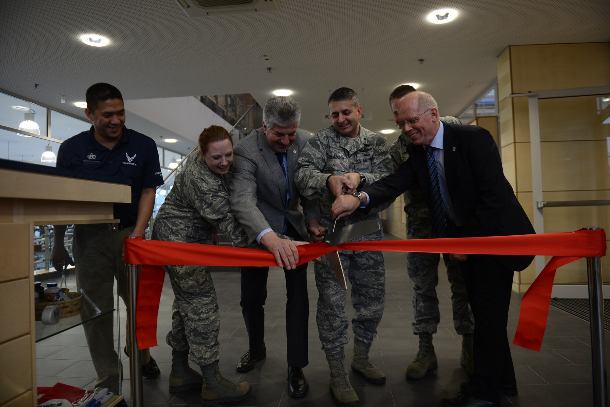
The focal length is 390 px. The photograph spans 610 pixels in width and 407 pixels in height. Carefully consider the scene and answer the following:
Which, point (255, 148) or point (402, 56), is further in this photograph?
point (402, 56)

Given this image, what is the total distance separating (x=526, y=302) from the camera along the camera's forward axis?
69.4 inches

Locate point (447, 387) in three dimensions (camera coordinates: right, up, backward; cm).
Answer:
(83, -107, -226)

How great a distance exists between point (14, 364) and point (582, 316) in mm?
4398

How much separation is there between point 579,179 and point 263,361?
4221mm

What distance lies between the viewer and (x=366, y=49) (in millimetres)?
5164

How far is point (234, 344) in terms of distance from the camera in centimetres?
312

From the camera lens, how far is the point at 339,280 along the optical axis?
6.64ft

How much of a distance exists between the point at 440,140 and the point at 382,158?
40 cm

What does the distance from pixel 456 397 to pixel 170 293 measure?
4081 millimetres

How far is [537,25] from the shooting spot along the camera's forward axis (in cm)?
443

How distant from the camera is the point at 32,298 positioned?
140 centimetres

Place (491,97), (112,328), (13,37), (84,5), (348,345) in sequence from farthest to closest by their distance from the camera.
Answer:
(491,97), (13,37), (84,5), (348,345), (112,328)

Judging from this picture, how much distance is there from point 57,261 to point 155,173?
3.54 feet

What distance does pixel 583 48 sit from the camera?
16.0 feet

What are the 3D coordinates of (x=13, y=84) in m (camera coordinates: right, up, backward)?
(-4.78, 1.95, -6.39)

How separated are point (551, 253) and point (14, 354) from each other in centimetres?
209

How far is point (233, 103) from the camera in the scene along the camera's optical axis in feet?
38.8

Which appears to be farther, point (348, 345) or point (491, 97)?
point (491, 97)

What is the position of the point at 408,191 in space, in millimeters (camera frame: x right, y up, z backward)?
(694, 78, -2617)

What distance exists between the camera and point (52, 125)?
7.87m

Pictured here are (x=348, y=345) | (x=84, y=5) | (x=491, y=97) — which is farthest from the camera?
(x=491, y=97)

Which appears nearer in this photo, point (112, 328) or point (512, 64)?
point (112, 328)
